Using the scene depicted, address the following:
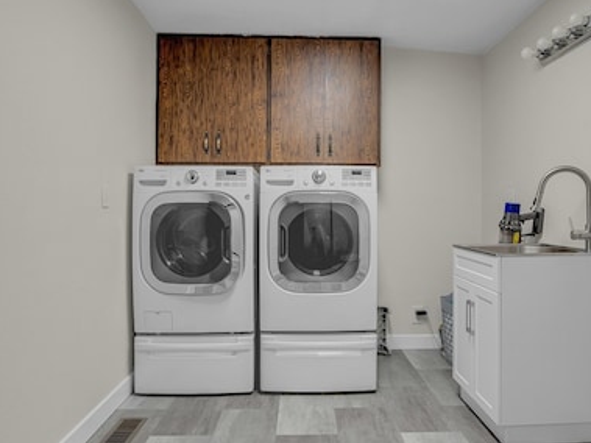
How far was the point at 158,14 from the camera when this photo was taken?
3.00 metres

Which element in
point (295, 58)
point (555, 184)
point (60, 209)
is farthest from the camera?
point (295, 58)

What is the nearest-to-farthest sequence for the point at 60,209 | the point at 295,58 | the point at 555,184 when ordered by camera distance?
the point at 60,209
the point at 555,184
the point at 295,58

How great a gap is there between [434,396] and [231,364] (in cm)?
116

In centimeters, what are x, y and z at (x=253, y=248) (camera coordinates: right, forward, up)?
(-24, 280, -16)

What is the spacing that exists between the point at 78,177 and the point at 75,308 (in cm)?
57

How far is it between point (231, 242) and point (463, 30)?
2.09 meters

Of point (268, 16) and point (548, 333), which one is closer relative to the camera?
point (548, 333)

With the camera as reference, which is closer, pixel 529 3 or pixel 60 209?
pixel 60 209

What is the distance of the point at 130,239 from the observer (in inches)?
110

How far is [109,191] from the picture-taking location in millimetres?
2541

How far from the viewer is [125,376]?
2745mm

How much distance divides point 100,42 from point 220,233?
3.76 feet

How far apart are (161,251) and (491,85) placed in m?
2.57

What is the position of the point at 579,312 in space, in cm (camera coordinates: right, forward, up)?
(125, 205, -40)

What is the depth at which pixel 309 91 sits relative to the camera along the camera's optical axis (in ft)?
10.8

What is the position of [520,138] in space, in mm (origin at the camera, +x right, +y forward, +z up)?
(1428, 2975, 530)

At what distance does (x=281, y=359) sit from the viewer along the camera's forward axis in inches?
109

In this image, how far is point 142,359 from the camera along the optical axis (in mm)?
2778

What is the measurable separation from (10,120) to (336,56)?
2210 mm

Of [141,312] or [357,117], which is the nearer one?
[141,312]

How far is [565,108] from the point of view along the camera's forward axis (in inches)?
96.1

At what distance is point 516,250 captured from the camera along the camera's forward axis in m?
2.54
